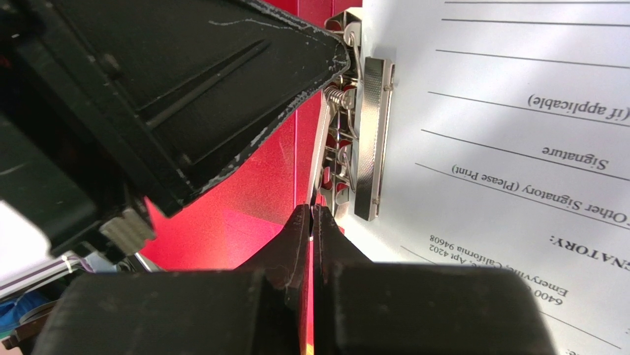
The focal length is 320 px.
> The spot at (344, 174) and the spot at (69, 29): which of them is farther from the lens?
spot at (344, 174)
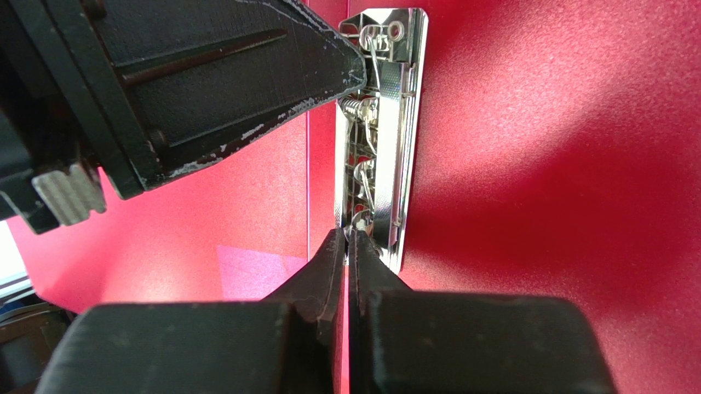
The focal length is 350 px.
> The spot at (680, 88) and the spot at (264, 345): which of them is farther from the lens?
spot at (680, 88)
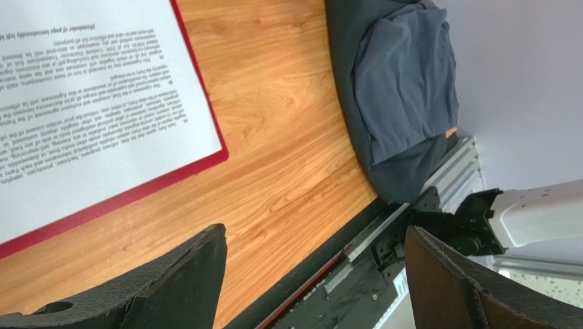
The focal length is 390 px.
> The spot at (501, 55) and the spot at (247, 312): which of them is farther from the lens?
spot at (501, 55)
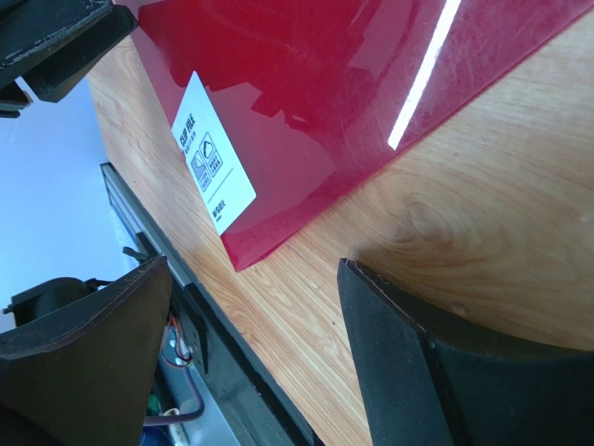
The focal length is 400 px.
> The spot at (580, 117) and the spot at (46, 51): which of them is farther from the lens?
spot at (46, 51)
